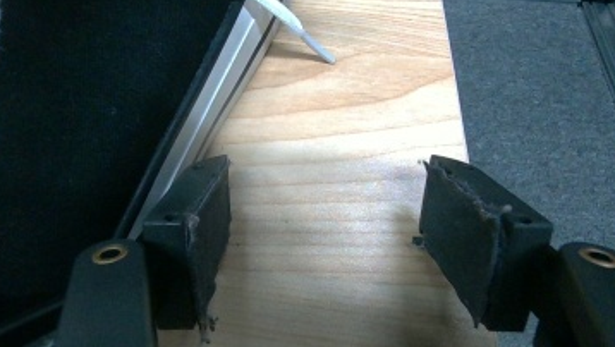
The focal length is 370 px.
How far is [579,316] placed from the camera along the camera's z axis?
57 millimetres

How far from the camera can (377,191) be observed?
12.0 cm

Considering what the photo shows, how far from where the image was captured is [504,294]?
7.2 centimetres

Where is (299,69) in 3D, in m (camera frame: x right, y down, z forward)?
(-0.003, -0.040, 0.142)

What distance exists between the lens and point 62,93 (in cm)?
6.9

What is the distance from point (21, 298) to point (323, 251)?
0.242ft

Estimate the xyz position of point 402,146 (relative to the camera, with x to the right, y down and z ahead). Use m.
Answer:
(0.032, -0.009, 0.128)

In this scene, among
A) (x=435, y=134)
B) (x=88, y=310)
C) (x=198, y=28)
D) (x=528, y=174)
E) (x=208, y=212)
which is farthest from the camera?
(x=528, y=174)

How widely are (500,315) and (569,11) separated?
1.322m

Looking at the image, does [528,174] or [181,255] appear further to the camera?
[528,174]

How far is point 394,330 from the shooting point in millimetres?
103

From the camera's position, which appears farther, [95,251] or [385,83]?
[385,83]

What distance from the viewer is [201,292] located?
71mm

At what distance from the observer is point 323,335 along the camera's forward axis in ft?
0.336

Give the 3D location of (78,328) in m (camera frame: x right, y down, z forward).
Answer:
(-0.030, 0.021, 0.048)

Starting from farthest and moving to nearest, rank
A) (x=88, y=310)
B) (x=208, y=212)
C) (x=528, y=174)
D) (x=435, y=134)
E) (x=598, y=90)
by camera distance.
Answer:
(x=598, y=90) > (x=528, y=174) > (x=435, y=134) > (x=208, y=212) > (x=88, y=310)

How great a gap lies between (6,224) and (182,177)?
33 mm

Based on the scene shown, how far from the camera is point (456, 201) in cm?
8.0

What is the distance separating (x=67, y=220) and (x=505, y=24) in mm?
1225

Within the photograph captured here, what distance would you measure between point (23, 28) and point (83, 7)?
0.044 ft

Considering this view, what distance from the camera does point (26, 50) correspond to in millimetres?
62

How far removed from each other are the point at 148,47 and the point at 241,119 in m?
0.050
